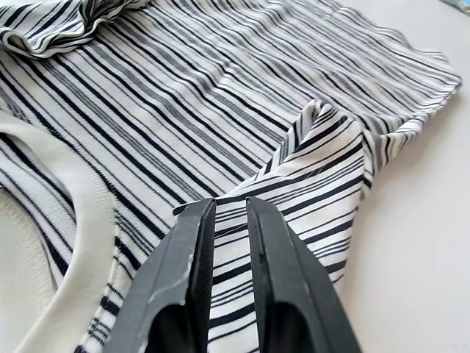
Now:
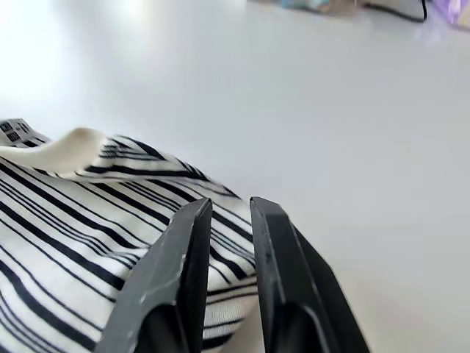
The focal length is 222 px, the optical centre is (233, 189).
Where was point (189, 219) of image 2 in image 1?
on the gripper
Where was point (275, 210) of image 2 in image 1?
on the gripper
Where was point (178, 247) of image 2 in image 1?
on the gripper
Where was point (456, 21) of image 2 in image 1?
out of view
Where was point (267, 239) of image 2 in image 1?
on the gripper
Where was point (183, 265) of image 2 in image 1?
on the gripper
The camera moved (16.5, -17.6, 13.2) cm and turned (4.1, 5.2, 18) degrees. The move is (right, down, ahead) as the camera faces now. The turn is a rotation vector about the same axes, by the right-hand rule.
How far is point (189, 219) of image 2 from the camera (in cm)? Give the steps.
Match in image 1: it moves with the camera, so can't triangulate
Estimated depth: about 7.7 cm
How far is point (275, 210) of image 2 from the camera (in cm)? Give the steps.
Match in image 1: it moves with the camera, so can't triangulate
Estimated depth: about 8.1 cm
